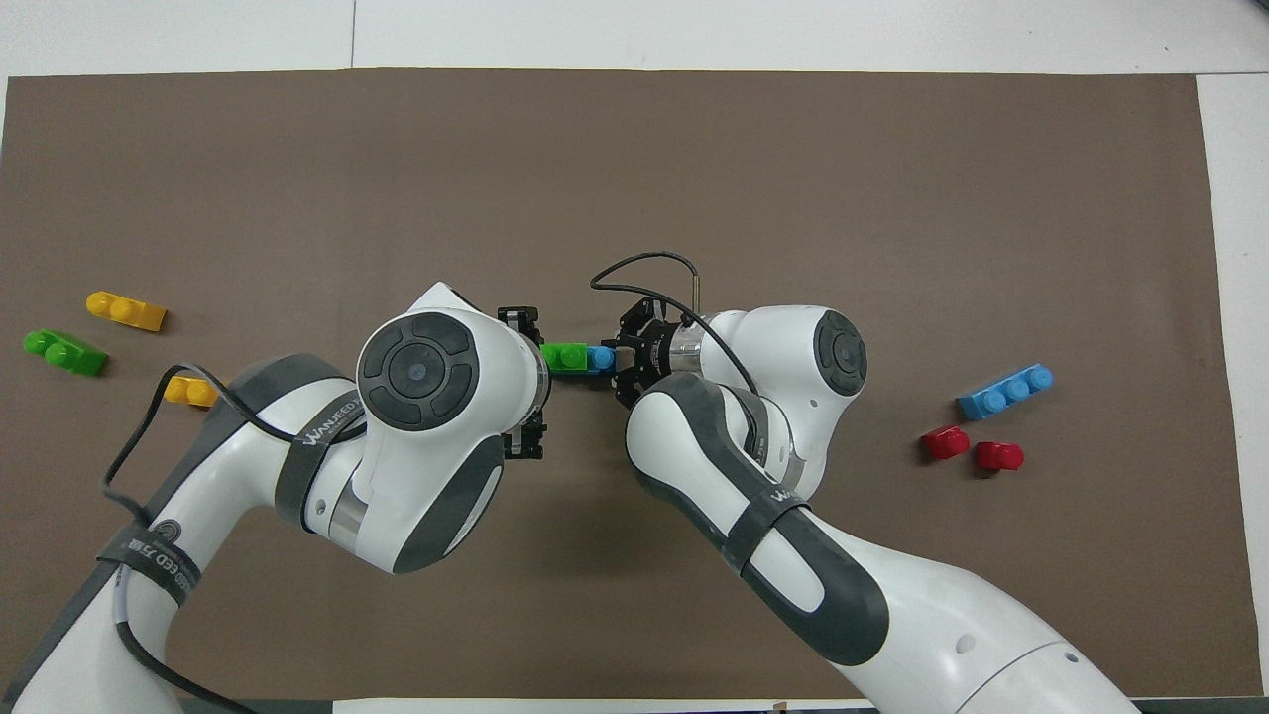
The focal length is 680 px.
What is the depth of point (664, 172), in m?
0.886
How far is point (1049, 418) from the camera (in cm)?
84.8
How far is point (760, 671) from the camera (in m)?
0.816
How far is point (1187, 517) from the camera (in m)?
0.841
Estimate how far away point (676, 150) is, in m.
0.888
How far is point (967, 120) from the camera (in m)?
0.891
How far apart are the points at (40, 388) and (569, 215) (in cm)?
69.8
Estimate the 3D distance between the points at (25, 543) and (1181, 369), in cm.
145.0
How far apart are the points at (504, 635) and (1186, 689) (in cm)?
81.9
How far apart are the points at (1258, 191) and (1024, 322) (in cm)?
35.8
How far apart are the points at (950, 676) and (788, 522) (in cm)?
11.8
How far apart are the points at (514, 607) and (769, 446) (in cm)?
44.6
